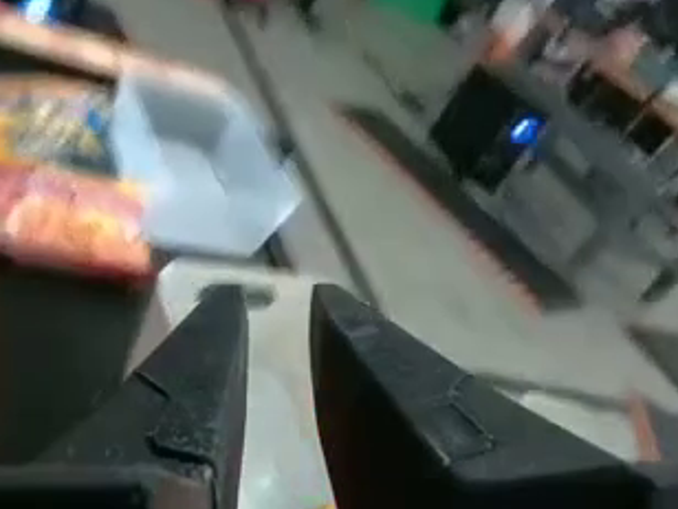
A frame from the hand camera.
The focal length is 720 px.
Q: How far is the surface at [577, 1] to the surface at [531, 278], in metres? Leave out the unit.
A: 1.63
Q: Is the surface at [47, 9] set back farther from the camera than the surface at [366, 349]? (yes/no)
A: yes
Q: Please identify which of the surface at [547, 95] and the surface at [514, 355] is nearest the camera.
A: surface at [514, 355]
